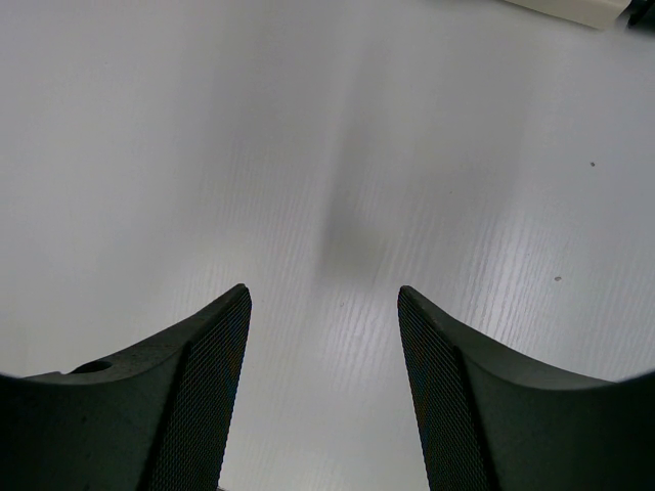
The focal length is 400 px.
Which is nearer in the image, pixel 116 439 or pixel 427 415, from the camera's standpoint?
pixel 116 439

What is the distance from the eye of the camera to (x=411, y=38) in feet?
0.809

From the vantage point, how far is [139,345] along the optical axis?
8.8cm

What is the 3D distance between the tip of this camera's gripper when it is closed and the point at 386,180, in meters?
0.130

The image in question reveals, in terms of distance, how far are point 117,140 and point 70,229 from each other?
0.079m

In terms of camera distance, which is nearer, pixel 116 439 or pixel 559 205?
pixel 116 439

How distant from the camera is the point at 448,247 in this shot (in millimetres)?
255

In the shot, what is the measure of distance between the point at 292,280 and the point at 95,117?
0.188m

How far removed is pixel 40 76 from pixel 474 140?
314 mm

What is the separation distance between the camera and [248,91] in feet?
0.880

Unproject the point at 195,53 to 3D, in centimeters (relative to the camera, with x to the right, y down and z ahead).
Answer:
(-9.1, -13.1, 27.2)

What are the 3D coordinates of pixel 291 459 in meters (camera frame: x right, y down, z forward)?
(-0.028, 0.157, 0.292)

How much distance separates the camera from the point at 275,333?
0.928 feet

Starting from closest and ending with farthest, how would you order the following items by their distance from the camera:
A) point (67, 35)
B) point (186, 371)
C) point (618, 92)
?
point (186, 371)
point (618, 92)
point (67, 35)

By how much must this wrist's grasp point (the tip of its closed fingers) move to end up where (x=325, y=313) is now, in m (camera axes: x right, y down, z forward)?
(0.001, 0.029, 0.125)

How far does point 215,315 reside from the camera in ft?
0.356

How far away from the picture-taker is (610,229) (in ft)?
0.779

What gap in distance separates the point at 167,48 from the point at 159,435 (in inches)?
10.95

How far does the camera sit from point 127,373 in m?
0.068

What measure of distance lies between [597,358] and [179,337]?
0.257 metres

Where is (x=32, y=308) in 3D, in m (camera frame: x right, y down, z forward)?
(-0.238, 0.051, 0.318)

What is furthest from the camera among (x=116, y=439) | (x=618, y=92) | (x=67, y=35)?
(x=67, y=35)

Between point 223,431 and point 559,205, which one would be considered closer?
point 223,431

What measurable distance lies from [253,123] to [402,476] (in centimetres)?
26.4

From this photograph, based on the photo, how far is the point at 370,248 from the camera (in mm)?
264

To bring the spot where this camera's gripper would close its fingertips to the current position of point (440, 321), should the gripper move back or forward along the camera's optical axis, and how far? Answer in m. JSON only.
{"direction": "back", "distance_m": 0.044}

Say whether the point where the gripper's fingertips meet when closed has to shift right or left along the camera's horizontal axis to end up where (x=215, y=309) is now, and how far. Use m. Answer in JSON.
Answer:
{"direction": "left", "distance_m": 0.030}
